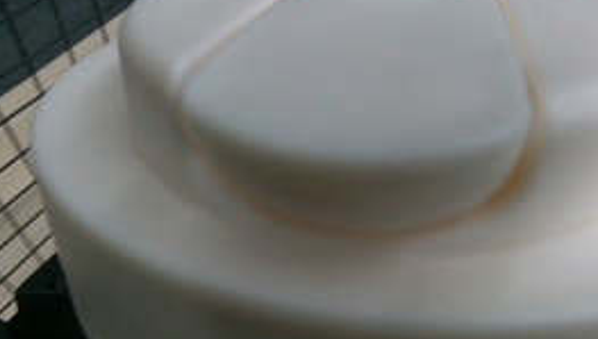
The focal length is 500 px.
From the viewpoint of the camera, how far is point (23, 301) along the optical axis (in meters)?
0.076

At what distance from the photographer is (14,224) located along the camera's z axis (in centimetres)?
24.9

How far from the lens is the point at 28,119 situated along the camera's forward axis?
0.294 meters

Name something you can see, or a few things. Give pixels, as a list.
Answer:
- lid (405, 171)

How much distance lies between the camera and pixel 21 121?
0.292 metres

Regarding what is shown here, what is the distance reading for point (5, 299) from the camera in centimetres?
22.7
